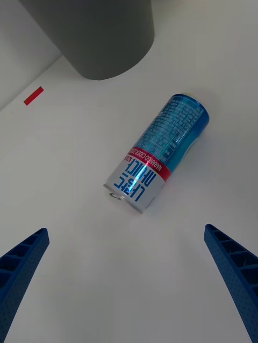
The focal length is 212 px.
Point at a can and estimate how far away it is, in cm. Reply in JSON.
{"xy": [158, 153], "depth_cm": 21.1}
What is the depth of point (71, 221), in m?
0.27
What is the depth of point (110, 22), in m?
0.27
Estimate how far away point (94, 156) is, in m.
0.30
